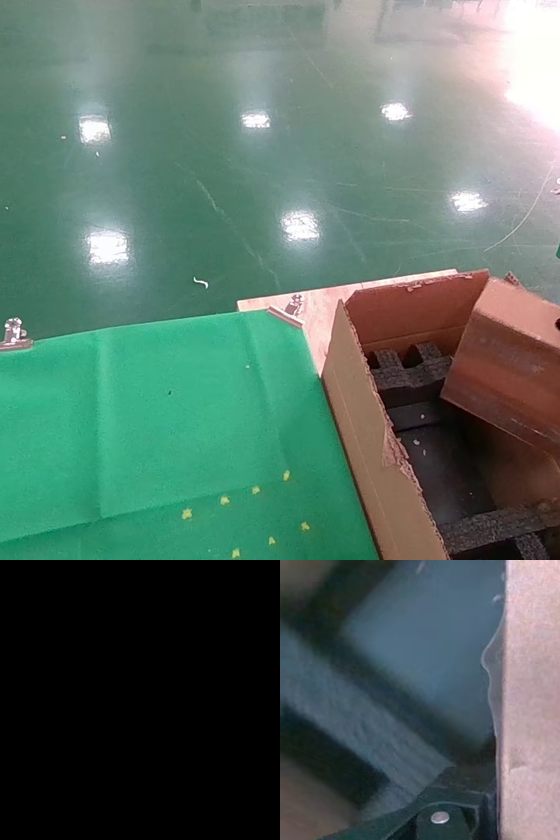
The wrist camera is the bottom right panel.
Report the depth value at the spot at pixel (457, 673).
52.7 cm
am i right that the spot at pixel (293, 614) is further from camera than the spot at pixel (319, 824)
yes
distance from camera to the spot at pixel (316, 689)?
43.6 cm
Please tell me the depth of the spot at pixel (288, 723) as seen from the camera.
44.7 cm
